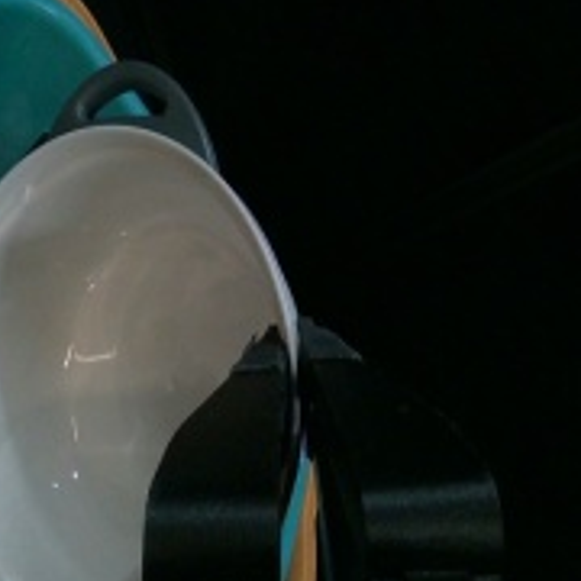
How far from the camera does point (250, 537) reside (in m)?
0.070

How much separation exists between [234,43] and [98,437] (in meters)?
0.468

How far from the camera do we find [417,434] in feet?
0.281

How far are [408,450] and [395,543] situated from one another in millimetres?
13

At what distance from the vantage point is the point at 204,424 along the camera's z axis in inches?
3.52

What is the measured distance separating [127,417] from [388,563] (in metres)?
0.111

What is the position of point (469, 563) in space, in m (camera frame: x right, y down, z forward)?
(0.025, 0.029, 0.073)

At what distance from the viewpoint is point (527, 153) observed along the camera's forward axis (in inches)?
18.41

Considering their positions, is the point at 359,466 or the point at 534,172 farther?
the point at 534,172

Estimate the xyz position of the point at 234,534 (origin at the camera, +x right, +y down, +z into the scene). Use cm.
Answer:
(-0.8, 2.5, 7.0)

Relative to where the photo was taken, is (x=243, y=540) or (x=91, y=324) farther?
(x=91, y=324)

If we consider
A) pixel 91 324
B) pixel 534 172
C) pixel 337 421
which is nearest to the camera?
pixel 337 421

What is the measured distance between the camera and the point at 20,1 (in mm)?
171

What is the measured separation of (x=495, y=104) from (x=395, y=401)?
433 mm

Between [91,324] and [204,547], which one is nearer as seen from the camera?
[204,547]

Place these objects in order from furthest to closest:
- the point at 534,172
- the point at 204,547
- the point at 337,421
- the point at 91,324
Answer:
the point at 534,172
the point at 91,324
the point at 337,421
the point at 204,547

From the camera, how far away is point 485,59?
465mm

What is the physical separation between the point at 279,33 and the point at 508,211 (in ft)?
0.874

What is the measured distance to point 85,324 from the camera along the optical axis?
160mm

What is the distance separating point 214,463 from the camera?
0.259 ft

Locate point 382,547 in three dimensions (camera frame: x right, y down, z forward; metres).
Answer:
(0.013, 0.027, 0.072)

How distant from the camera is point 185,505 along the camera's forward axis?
71 millimetres

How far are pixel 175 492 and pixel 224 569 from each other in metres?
0.011
